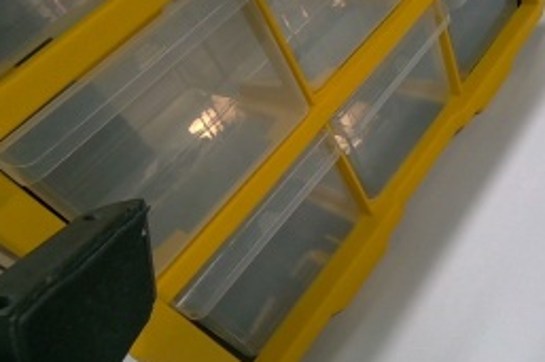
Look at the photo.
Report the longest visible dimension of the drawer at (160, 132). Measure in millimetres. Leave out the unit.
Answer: 115
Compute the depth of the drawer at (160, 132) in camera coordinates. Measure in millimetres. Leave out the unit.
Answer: 185
